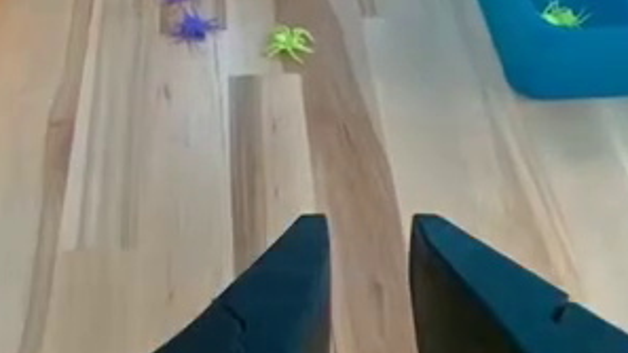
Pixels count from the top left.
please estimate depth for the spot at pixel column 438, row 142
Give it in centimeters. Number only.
39.6

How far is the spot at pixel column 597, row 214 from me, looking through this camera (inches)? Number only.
14.7

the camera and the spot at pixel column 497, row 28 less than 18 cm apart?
No.

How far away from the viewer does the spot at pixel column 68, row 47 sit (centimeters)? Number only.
42.5

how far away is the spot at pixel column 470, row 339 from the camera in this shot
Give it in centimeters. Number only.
7.9

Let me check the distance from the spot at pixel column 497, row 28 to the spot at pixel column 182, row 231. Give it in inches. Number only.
9.1

